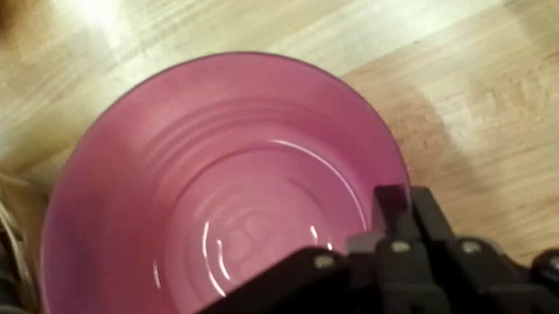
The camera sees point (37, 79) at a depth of 12 in.
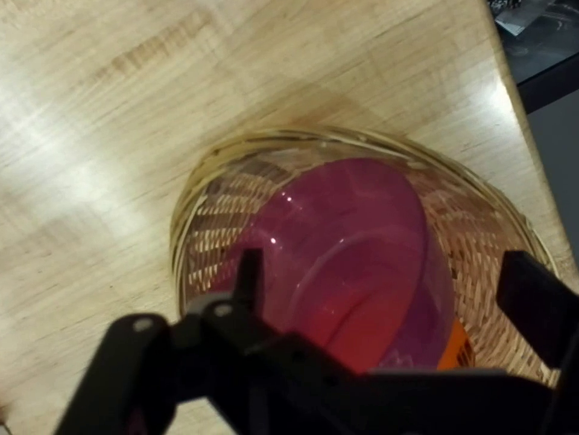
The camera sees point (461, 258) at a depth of 10 in.
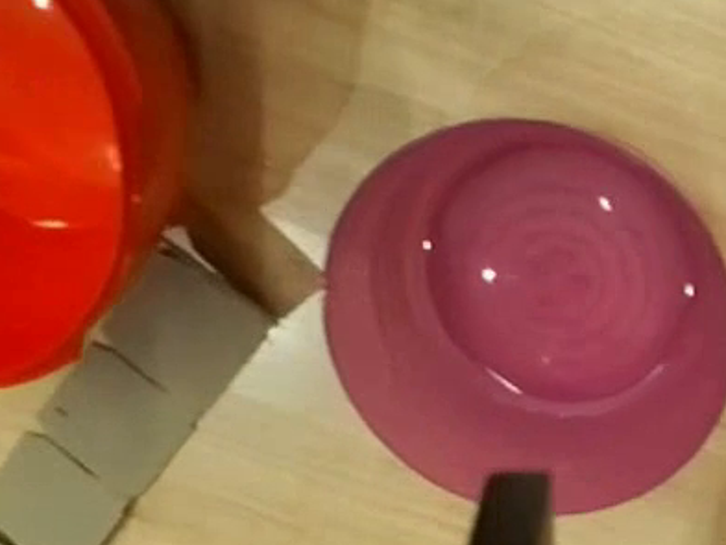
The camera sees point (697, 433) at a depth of 16 in.
